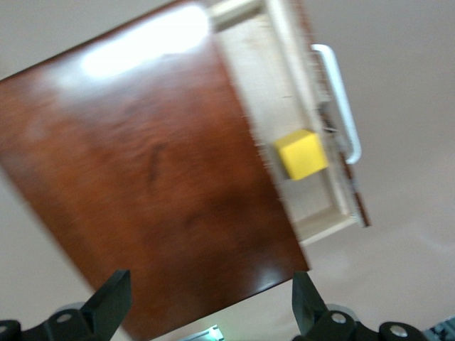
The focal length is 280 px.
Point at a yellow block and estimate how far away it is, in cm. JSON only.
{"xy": [301, 150], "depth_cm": 35.5}
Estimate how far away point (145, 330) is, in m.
0.356
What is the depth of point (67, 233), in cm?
30.4
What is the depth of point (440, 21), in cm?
48.3
